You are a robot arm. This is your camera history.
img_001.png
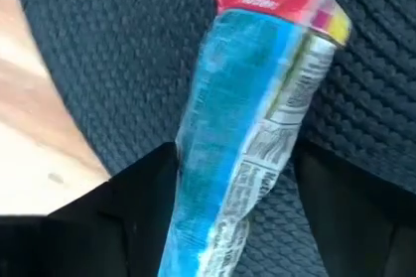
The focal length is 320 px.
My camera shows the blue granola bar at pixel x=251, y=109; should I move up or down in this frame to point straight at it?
Up.
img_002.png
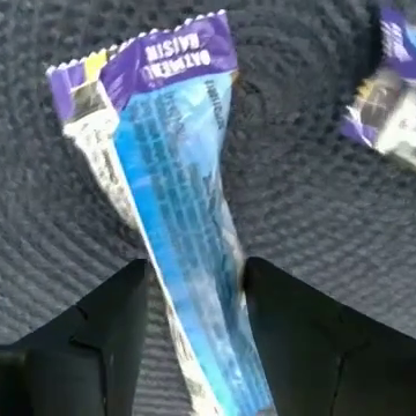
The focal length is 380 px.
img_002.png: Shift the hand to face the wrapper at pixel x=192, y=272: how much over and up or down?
Left by 3 mm, then up by 4 mm.
